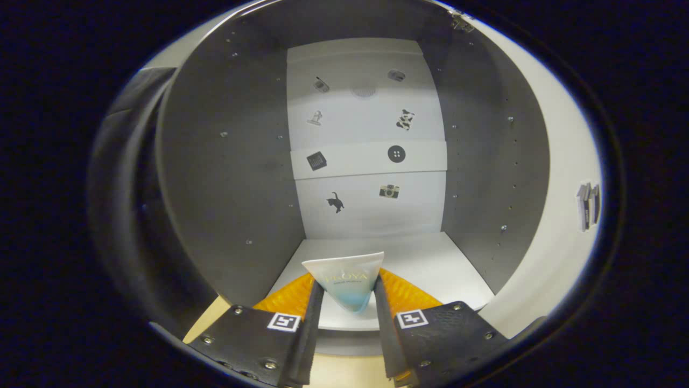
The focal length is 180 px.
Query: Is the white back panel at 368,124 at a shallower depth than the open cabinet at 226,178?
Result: No.
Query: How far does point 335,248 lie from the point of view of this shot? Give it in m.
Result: Close to 0.371 m.
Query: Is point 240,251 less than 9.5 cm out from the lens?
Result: No.
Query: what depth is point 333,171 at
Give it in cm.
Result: 37.1 cm.
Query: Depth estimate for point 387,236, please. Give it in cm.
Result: Maybe 40.2 cm.
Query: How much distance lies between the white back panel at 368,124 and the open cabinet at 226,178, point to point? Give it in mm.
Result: I get 296 mm.
